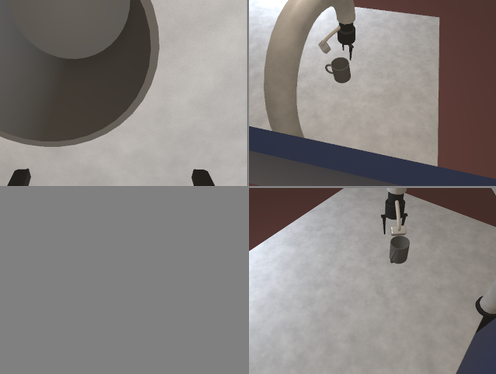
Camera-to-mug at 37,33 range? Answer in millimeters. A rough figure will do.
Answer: 185 mm from the camera.
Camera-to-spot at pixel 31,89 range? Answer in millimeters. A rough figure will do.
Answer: 146 mm from the camera.
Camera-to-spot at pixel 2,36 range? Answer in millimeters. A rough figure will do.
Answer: 156 mm from the camera.
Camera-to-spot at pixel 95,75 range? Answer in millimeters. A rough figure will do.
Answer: 163 mm from the camera.
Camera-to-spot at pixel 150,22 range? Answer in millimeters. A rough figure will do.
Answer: 93 mm from the camera.
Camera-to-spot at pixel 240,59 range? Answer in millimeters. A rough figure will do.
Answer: 208 mm from the camera.
